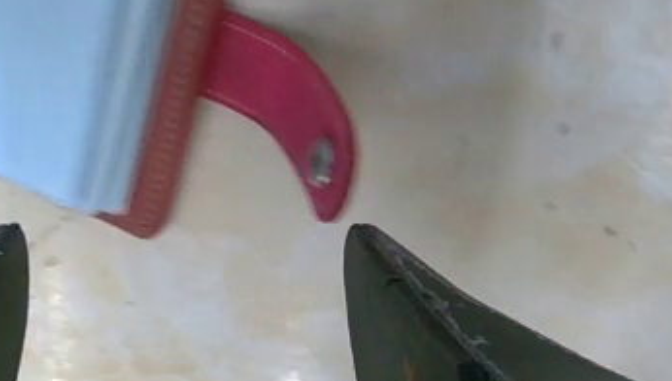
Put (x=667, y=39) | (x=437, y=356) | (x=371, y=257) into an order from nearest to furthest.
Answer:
(x=437, y=356) < (x=371, y=257) < (x=667, y=39)

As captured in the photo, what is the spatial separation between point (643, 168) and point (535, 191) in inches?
0.84

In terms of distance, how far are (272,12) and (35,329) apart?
0.123m

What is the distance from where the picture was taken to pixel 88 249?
220 millimetres

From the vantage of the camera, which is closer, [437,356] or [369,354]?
[437,356]

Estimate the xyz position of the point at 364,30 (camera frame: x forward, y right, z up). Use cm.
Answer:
(17.7, 0.5, 3.4)

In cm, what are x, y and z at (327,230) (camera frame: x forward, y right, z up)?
(20.1, -0.3, -0.9)

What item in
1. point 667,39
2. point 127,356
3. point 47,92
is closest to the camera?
point 667,39

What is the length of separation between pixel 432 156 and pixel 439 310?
0.279ft

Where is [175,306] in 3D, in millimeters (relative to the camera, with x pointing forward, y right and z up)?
(222, -43, -31)

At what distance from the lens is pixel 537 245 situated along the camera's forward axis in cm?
19.2

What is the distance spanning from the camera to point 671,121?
17.4cm

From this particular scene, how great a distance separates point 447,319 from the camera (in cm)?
10.2

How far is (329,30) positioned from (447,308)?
3.48 inches

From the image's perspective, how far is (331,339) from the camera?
0.708 feet

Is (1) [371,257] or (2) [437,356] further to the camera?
(1) [371,257]

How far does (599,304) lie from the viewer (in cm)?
19.5

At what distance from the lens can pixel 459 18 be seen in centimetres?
17.2

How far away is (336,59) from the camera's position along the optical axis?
0.181 meters

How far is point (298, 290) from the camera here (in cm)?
21.1

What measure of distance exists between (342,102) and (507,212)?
0.043m

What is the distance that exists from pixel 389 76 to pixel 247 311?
0.075m

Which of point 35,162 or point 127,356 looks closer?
point 35,162
